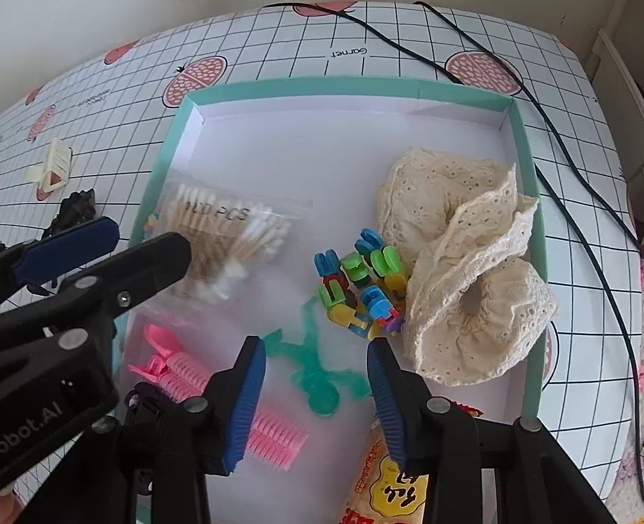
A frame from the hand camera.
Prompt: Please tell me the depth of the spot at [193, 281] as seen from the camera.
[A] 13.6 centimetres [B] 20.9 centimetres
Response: A

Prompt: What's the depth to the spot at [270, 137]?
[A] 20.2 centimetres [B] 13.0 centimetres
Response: A

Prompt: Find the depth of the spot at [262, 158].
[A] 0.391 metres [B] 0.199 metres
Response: B

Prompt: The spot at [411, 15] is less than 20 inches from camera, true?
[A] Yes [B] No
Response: A

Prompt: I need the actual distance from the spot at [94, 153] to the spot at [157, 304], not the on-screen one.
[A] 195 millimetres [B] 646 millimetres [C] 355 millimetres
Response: A

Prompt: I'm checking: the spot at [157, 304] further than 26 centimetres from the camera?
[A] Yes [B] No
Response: B

